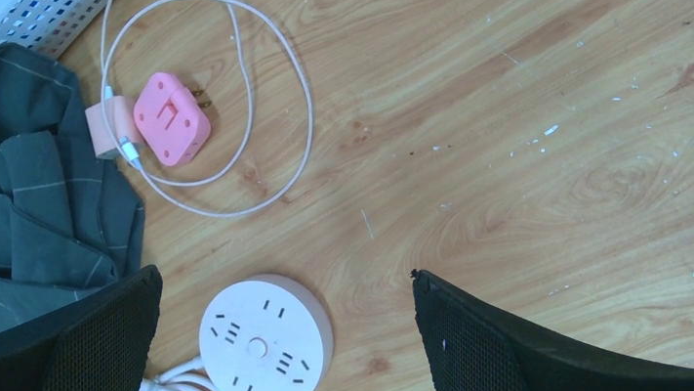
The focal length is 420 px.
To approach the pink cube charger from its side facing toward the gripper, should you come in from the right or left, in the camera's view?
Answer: right
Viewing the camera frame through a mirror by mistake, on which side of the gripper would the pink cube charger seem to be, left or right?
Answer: right
